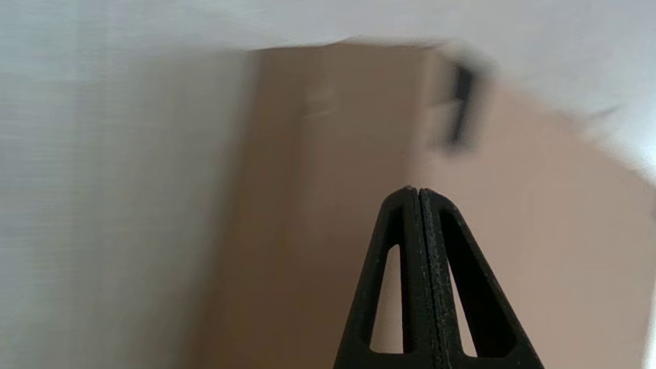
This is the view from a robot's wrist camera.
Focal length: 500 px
**I'd like the distance from the camera to the surface at (589, 21). Roughly is fine.**
about 18in

**Between the surface at (60, 357) and the surface at (589, 21), how far is it? Roughly is fine.**
about 19in

**the depth at the surface at (60, 357)? Roughly is fine.**
about 8in

